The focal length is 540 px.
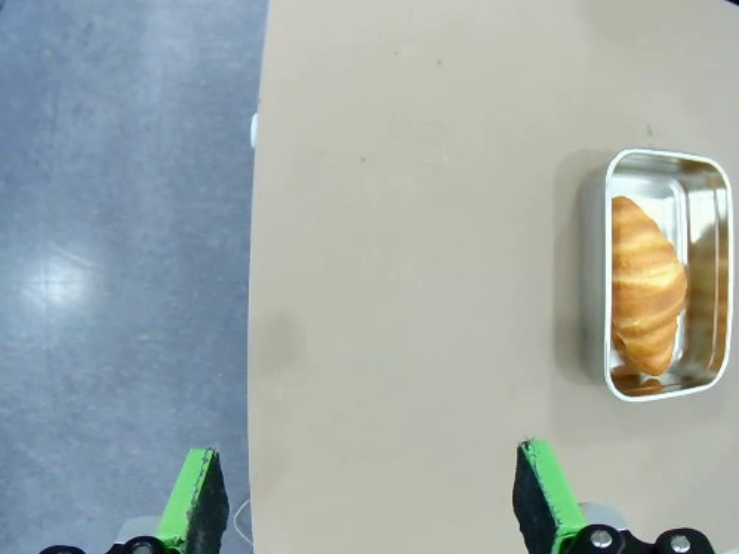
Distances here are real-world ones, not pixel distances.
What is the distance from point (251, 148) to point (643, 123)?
1.013m

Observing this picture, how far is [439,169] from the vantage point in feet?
1.271

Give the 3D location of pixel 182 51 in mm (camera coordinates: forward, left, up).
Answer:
(1228, 472, 575)

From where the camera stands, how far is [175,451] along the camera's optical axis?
1273mm

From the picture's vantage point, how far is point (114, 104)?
1215 millimetres

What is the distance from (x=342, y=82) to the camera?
37.5 centimetres

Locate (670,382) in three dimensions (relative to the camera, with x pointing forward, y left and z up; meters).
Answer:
(0.400, -0.255, -0.087)

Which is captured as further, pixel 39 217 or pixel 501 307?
pixel 39 217

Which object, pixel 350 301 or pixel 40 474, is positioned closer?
pixel 350 301

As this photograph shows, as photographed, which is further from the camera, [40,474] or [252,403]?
[40,474]

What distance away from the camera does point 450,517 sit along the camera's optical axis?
0.404 metres

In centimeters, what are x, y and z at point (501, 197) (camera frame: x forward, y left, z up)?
(39.4, -9.9, 6.1)

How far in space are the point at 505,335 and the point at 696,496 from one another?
285 millimetres

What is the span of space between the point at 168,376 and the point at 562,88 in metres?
1.156

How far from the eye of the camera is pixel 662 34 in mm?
406

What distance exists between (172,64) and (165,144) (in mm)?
209

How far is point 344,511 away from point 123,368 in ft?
3.429

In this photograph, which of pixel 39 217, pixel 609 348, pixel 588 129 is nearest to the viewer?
pixel 609 348

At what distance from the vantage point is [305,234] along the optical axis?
1.241 feet

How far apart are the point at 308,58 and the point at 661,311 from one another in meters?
0.323

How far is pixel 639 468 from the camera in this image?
1.395 feet

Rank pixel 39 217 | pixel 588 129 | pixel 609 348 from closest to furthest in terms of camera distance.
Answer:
pixel 609 348 < pixel 588 129 < pixel 39 217

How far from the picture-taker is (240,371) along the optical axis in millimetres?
1278
